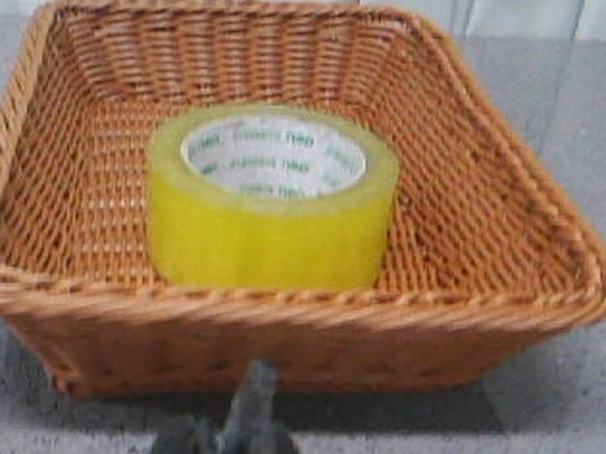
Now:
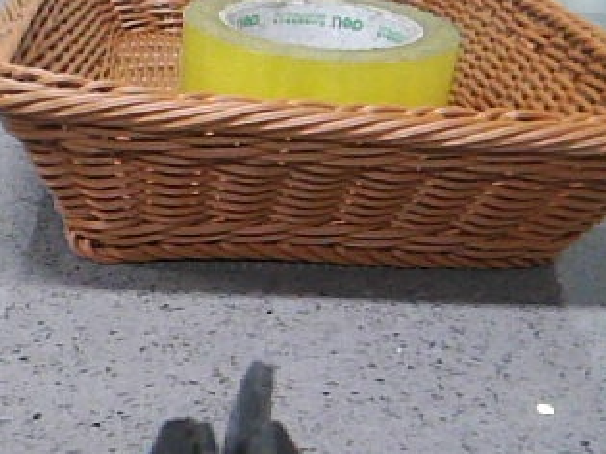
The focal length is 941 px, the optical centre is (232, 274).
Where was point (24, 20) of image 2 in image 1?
[3, 173]
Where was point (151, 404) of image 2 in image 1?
out of view
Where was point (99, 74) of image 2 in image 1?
[73, 173]
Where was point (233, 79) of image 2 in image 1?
[193, 223]
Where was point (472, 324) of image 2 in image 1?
out of view
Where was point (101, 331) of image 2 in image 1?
out of view
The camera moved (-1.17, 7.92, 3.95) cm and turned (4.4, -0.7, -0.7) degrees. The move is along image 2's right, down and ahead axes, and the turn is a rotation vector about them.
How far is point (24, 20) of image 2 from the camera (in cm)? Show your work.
Match in image 1: (3, 173)
Lens distortion: small
Corrected for the turn = (3, 173) rotated by (-4.4, 0.7, 0.7) degrees = (17, 243)
Disparity in y = 243 - 20 = 223 px
Pixels from centre = 243 - 274 = -31 px
Depth = (focal length * move down - pixels from centre * move ahead) / disparity = (941 * 7.92 - (-31) * 3.95) / 223 = (7452.72 - (-122.45)) / 223 = 7575.17 / 223 = 34.0 cm
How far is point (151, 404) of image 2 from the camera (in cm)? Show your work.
Match in image 1: out of view, so can't triangulate
Depth ~ 25.0 cm
